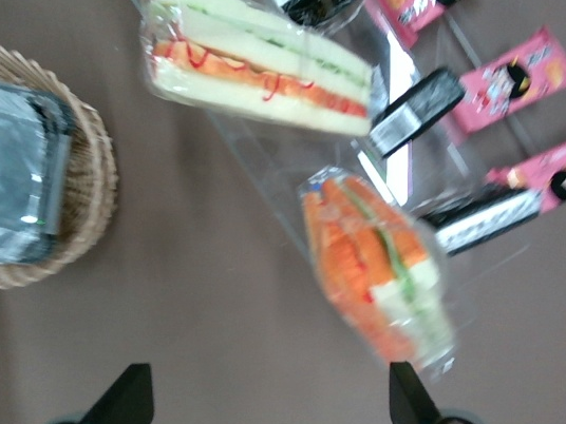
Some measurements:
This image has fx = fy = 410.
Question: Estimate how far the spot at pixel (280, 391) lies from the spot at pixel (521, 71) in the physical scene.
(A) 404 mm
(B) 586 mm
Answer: (A) 404 mm

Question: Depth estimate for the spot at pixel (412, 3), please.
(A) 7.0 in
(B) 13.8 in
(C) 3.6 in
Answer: (B) 13.8 in

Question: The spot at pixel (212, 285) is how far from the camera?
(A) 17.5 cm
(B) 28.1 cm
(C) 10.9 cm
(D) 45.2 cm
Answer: (D) 45.2 cm

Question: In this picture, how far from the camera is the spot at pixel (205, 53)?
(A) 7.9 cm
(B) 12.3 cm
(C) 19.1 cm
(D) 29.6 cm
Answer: (C) 19.1 cm

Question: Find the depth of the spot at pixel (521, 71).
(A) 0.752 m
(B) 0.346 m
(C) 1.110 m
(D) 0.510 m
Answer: (B) 0.346 m

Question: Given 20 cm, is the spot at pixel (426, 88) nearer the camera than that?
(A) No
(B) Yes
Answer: (A) No

